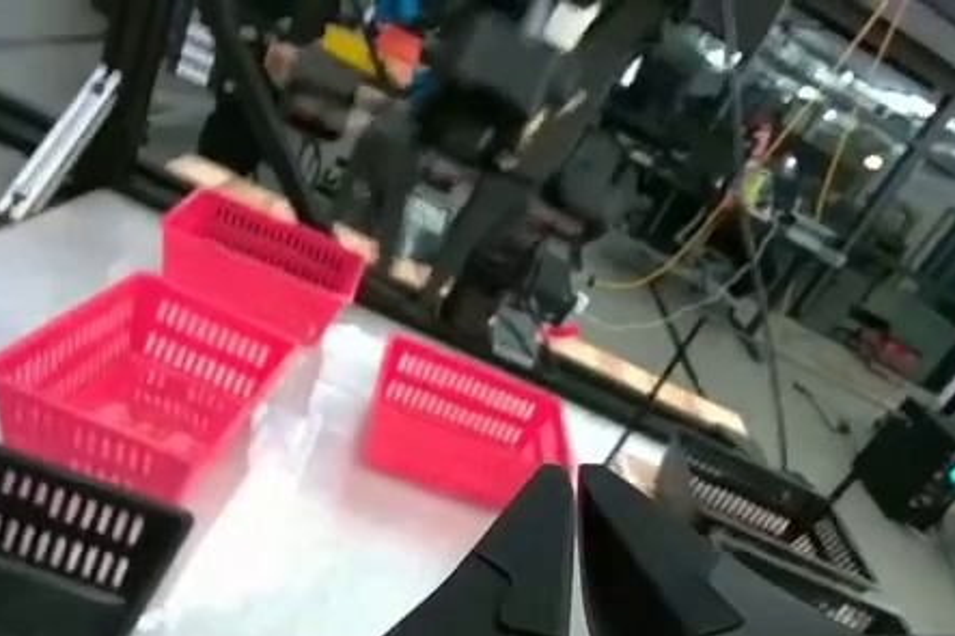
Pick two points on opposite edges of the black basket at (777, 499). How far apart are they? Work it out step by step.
Real span ≈ 15.6 cm
Opposite edges: (660, 467), (847, 538)
Apparent span = √((847 - 660)² + (538 - 467)²) = 200 px
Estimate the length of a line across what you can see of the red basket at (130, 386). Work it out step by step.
Real span ≈ 13.0 cm
Opposite edges: (29, 335), (233, 433)
Apparent span = √((233 - 29)² + (433 - 335)²) = 226 px
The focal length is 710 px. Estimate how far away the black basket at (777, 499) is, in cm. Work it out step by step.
Distance = focal length × real span / apparent span = 710 × 15.6 / 200 = 55.4 cm
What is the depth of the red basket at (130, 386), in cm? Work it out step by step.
Distance = focal length × real span / apparent span = 710 × 13.0 / 226 = 40.8 cm
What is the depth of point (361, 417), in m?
0.54
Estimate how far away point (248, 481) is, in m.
0.42
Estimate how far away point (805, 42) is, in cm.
394.2
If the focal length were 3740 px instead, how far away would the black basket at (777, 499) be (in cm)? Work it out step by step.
Distance = focal length × real span / apparent span = 3740 × 15.6 / 200 = 291.7 cm
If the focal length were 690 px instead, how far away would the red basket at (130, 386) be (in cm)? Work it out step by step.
Distance = focal length × real span / apparent span = 690 × 13.0 / 226 = 39.7 cm
